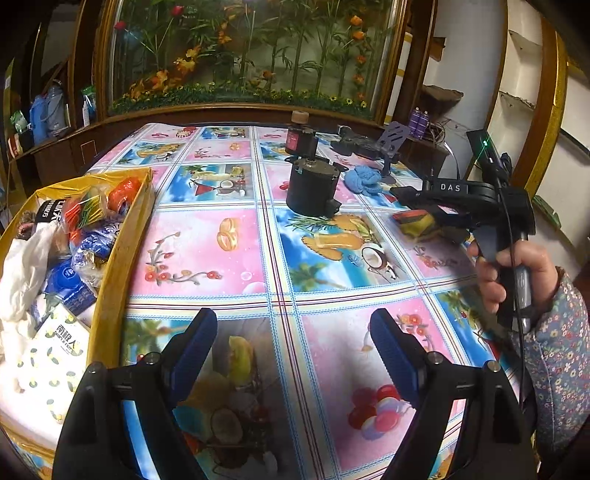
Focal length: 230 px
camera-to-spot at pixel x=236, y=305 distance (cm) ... 17.3
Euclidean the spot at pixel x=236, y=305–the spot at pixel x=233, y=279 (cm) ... 2.7
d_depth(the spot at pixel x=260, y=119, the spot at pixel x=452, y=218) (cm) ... 89.0
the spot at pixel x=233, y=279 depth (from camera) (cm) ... 19.2
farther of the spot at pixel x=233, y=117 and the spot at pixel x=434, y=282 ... spot at pixel x=233, y=117
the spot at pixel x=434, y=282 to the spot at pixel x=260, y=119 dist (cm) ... 127.9
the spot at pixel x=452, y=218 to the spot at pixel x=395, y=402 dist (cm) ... 26.6
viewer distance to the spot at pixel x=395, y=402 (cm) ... 12.5
